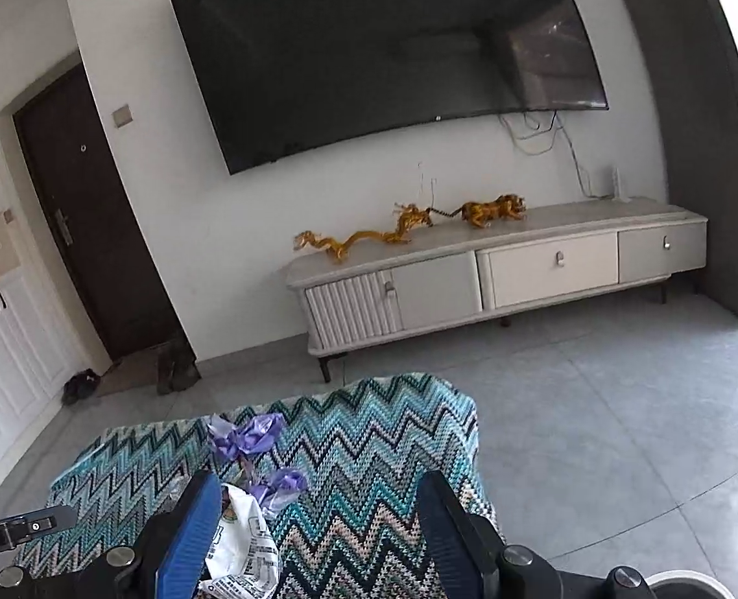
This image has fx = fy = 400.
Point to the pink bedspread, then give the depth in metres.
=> This photo doesn't show any pink bedspread.
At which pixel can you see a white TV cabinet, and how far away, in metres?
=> 495,275, 1.35 m
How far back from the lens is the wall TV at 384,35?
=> about 1.24 m
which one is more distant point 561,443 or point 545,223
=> point 545,223
